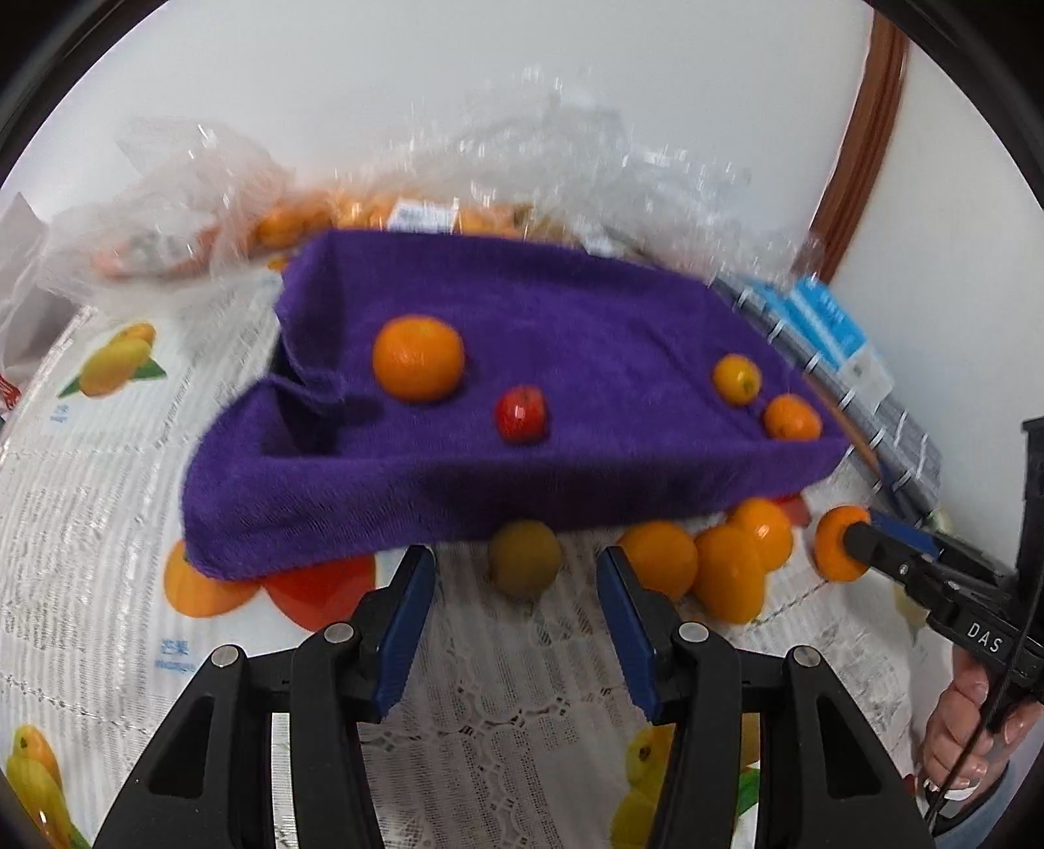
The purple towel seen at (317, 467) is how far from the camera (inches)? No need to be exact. 4in
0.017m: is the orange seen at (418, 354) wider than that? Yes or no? Yes
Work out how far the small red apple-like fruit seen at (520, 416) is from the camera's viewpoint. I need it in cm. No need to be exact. 16cm
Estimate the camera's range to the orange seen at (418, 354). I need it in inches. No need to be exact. 6in
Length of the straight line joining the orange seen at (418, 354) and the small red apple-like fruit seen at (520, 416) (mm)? 49mm
